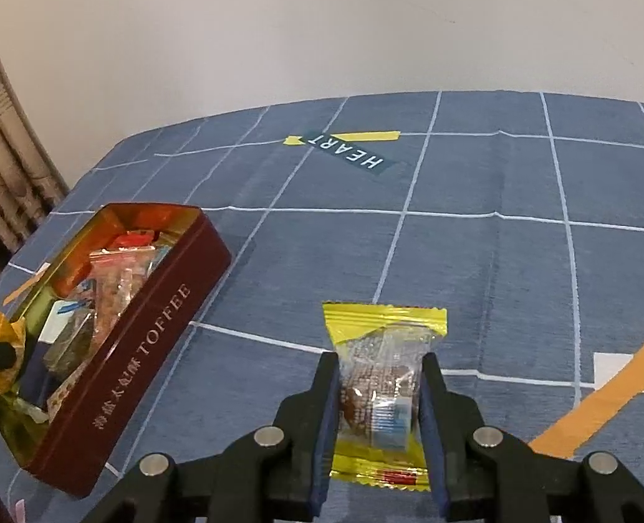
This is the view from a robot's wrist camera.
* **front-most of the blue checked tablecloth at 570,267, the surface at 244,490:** surface at 244,490
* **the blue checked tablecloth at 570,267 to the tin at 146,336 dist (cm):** 28.2
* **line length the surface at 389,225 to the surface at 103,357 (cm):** 22.1
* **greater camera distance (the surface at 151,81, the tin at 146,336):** surface at 151,81
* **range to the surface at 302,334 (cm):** 23.6
